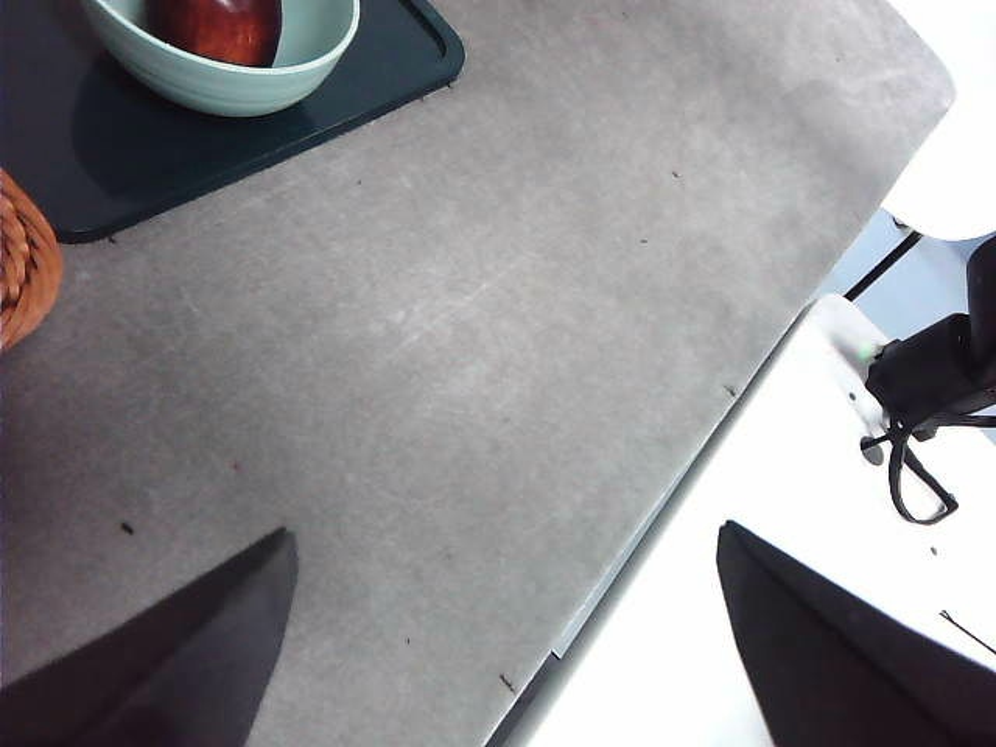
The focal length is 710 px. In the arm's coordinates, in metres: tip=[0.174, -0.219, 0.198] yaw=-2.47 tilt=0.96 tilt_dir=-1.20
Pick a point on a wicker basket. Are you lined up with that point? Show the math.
Wicker basket: at (28, 249)
Where the gripper would land if lowered straight down: (327, 682)
Gap right in the picture ≈ -0.120 m
Gap up in the picture ≈ 0.109 m
Picture right, in the arm's axes = (cos(yaw), sin(yaw)) = (cos(-2.47), sin(-2.47)) = (-0.783, -0.622)
Picture up, in the arm's axes = (-sin(yaw), cos(yaw)) = (0.622, -0.783)
Move = gap right × picture right + gap up × picture up = -0.120 × (-0.783, -0.622) + 0.109 × (0.622, -0.783) = (0.162, -0.011) m
Target = tip + move = (0.174, -0.219) + (0.162, -0.011) = (0.336, -0.230) m
Length of the move = √(0.162² + (-0.011)²) = 0.162 m
Lined up (within 0.02 m)? 0.162 ≥ 0.02, so no
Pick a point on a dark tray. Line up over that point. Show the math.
Dark tray: at (105, 154)
Where the gripper would land if lowered straight down: (327, 682)
Gap right in the picture ≈ -0.126 m
Gap up in the picture ≈ 0.203 m
Picture right, in the arm's axes = (cos(yaw), sin(yaw)) = (cos(-2.47), sin(-2.47)) = (-0.783, -0.622)
Picture up, in the arm's axes = (-sin(yaw), cos(yaw)) = (0.622, -0.783)
Move = gap right × picture right + gap up × picture up = -0.126 × (-0.783, -0.622) + 0.203 × (0.622, -0.783) = (0.225, -0.081) m
Target = tip + move = (0.174, -0.219) + (0.225, -0.081) = (0.399, -0.300) m
Length of the move = √(0.225² + (-0.081)²) = 0.239 m
Already lined up (within 0.02 m)? 0.239 ≥ 0.02, so no
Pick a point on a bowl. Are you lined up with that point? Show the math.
Bowl: at (319, 27)
Where the gripper would land if lowered straight down: (327, 682)
Gap right in the picture ≈ -0.050 m
Gap up in the picture ≈ 0.290 m
Picture right, in the arm's axes = (cos(yaw), sin(yaw)) = (cos(-2.47), sin(-2.47)) = (-0.783, -0.622)
Picture up, in the arm's axes = (-sin(yaw), cos(yaw)) = (0.622, -0.783)
Move = gap right × picture right + gap up × picture up = -0.050 × (-0.783, -0.622) + 0.290 × (0.622, -0.783) = (0.220, -0.196) m
Target = tip + move = (0.174, -0.219) + (0.220, -0.196) = (0.394, -0.415) m
Length of the move = √(0.220² + (-0.196)²) = 0.295 m
Lined up (within 0.02 m)? 0.295 ≥ 0.02, so no
